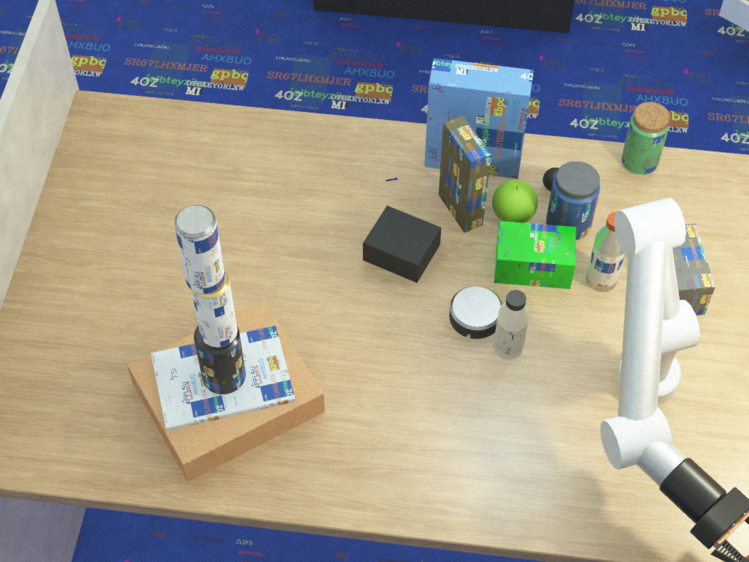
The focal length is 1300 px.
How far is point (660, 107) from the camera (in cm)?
221.0
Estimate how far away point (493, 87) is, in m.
2.118
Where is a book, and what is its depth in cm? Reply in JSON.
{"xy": [209, 406], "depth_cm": 194.8}
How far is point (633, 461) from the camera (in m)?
1.827
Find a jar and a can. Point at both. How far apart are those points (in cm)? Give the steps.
Jar: pixel (574, 197), depth ≈ 210.9 cm
Can: pixel (475, 312), depth ≈ 208.4 cm
Difference across the image ≈ 24.6 cm
Depth difference = 210.9 - 208.4 = 2.5 cm
Total distance = sqrt(difference across the image^2 + depth difference^2) = sqrt(24.6^2 + 2.5^2) = 24.7 cm
